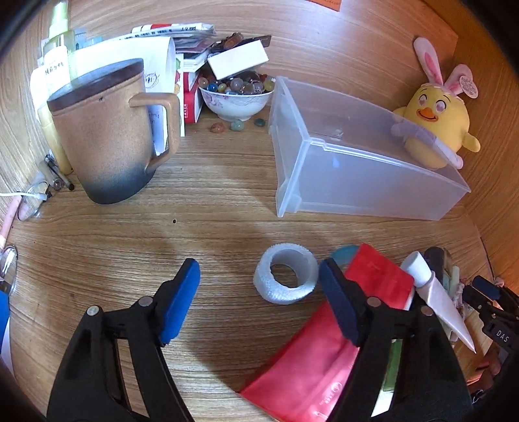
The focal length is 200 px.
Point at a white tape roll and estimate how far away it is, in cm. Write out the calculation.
Position in the image: (296, 257)
Edge pixels: (276, 304), (296, 244)
Apparent size = sqrt((296 - 276)**2 + (304 - 244)**2) = 63 px
True size ~ 3.8 cm
Depth = focal length * true size / apparent size = 200 * 3.8 / 63 = 12.1 cm
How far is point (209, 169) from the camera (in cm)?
19.6
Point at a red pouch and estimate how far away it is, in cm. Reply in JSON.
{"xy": [323, 356], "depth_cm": 7.9}
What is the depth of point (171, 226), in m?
0.150
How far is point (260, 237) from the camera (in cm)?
15.5
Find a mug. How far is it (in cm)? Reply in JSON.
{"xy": [112, 123], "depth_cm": 10.1}
